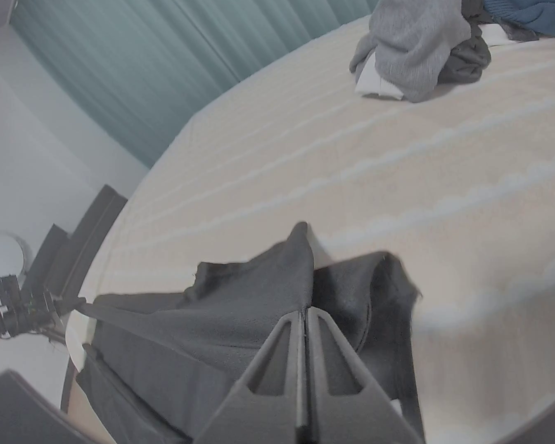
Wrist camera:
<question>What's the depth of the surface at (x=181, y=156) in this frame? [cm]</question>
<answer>72.8 centimetres, roughly.</answer>
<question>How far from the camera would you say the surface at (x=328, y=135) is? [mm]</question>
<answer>The camera is 269 millimetres from the surface at (x=328, y=135).</answer>
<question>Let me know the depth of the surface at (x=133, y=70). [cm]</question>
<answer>I'd estimate 128.5 centimetres.</answer>
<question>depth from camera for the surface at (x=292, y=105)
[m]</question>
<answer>Its depth is about 0.405 metres.</answer>
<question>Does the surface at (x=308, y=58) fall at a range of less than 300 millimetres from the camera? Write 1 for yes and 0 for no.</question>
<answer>0</answer>
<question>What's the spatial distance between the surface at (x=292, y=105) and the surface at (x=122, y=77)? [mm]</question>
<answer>Straight line: 1870 millimetres.</answer>
